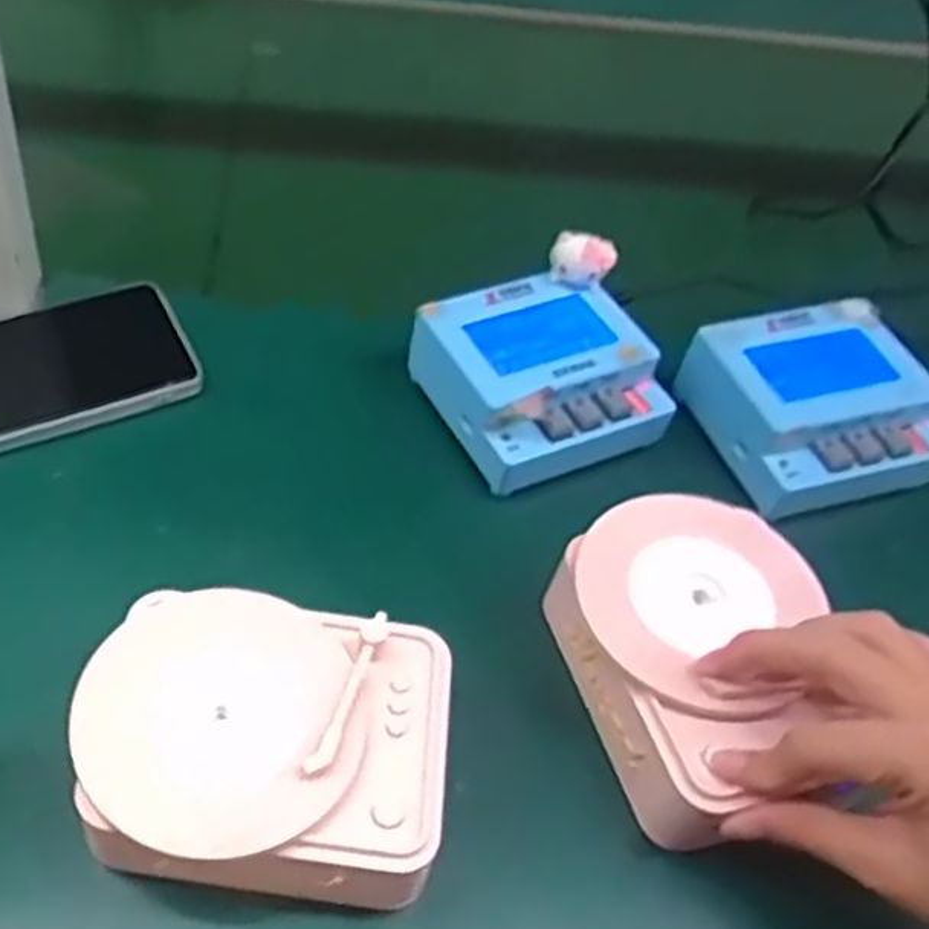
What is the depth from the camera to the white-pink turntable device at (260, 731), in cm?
36.3
